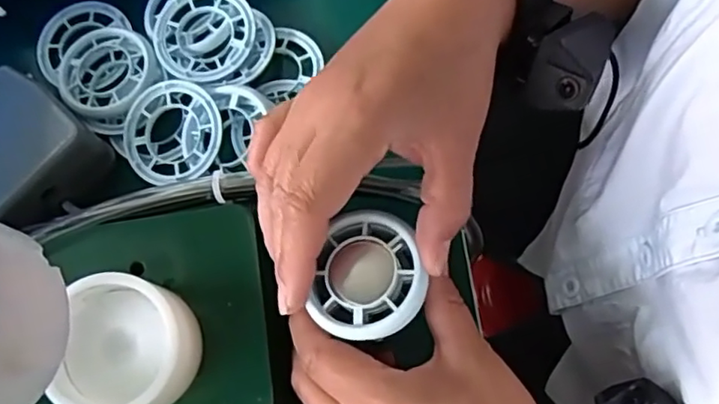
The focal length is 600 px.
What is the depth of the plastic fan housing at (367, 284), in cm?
25.9
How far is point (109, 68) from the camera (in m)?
0.332
